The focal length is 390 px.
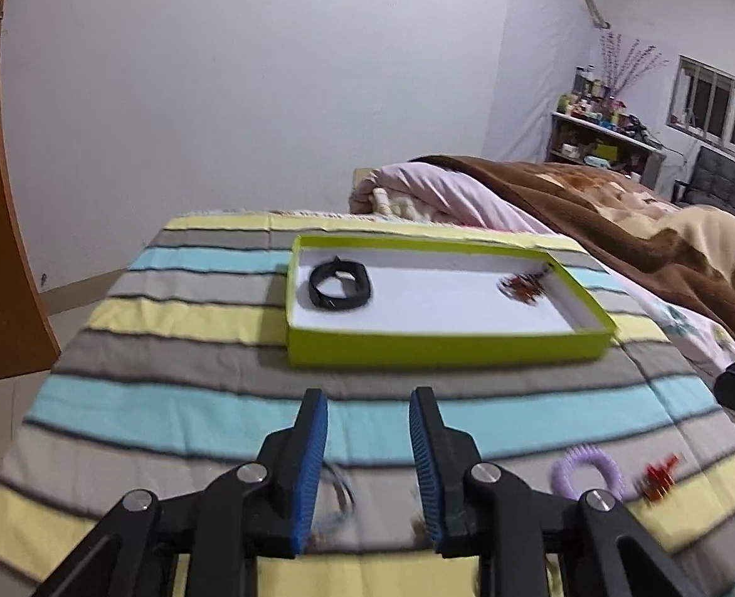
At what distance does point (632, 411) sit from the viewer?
0.251 meters

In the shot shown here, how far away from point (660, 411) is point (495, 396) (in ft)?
0.529

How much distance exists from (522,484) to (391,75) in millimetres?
1576

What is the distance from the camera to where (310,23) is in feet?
3.485

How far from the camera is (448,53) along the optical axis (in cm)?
142.3

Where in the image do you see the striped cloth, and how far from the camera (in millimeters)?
(184, 414), 214 millimeters

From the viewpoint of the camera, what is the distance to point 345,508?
18.0 cm

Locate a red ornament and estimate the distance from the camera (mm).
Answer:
(658,480), 182 mm

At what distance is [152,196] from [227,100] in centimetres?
39.4

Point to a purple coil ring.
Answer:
(586, 471)

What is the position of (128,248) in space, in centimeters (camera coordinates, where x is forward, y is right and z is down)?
(112.3, -80.8, -16.9)

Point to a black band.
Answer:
[341,286]

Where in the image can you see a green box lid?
(435, 348)

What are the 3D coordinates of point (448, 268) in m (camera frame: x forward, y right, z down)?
(0.405, 0.086, -0.032)

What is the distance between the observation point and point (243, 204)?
4.275ft

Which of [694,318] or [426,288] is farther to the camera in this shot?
[694,318]

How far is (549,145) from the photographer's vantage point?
219.5 centimetres

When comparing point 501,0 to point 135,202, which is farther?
point 501,0

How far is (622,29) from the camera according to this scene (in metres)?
1.715

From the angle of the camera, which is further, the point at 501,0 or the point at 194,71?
the point at 501,0

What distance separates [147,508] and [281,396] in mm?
179

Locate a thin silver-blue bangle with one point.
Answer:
[338,496]

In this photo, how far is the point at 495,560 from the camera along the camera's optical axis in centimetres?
5.3
